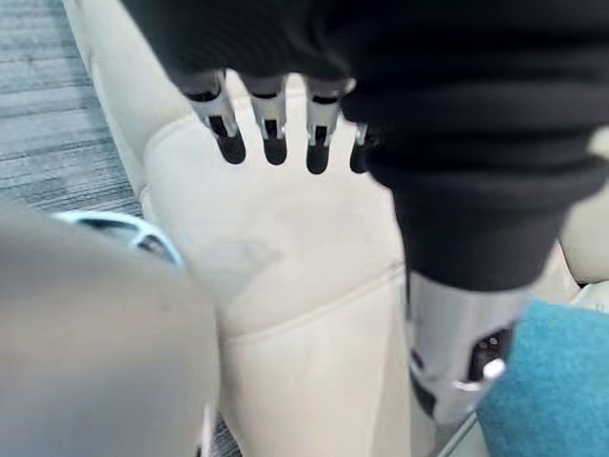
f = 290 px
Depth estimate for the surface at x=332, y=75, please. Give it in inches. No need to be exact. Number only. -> 3
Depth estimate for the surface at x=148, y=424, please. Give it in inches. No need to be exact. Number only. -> 6
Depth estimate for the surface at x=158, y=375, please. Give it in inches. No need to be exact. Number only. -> 6
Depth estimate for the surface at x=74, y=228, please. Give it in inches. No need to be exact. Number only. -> 6
